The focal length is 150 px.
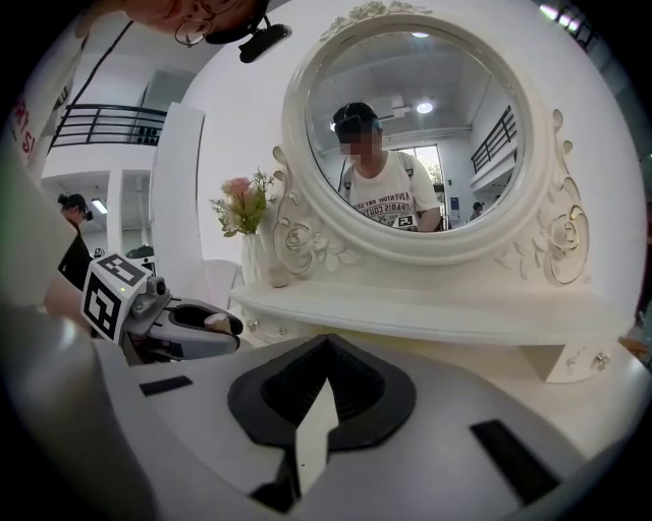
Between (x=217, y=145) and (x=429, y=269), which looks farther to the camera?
(x=217, y=145)

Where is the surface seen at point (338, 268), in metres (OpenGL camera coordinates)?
(0.022, -0.017, -0.300)

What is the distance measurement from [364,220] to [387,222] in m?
0.040

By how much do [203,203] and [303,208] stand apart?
733 mm

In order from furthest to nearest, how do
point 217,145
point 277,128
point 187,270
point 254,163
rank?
1. point 187,270
2. point 217,145
3. point 254,163
4. point 277,128

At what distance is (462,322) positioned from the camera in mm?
142

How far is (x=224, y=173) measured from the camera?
49.6 cm

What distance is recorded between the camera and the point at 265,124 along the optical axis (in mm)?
341

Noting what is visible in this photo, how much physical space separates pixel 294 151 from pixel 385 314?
1.160ft

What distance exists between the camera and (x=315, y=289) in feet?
0.974

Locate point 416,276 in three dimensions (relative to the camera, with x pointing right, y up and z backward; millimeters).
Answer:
(147, -27, -234)

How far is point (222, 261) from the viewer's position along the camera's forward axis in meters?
0.614

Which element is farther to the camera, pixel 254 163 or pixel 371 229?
pixel 254 163

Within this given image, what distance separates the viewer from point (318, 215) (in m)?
0.300

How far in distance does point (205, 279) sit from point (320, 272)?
87.0cm

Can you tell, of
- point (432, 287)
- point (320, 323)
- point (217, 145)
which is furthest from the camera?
point (217, 145)

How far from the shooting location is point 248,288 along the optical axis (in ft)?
1.065

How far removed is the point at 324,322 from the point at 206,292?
95.9 cm

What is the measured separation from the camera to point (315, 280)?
33.2 centimetres

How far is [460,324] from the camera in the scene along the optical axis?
0.455 ft

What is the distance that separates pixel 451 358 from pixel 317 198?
0.364 m

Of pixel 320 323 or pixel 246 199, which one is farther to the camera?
pixel 246 199

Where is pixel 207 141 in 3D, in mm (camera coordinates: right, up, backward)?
(-658, 646, -589)
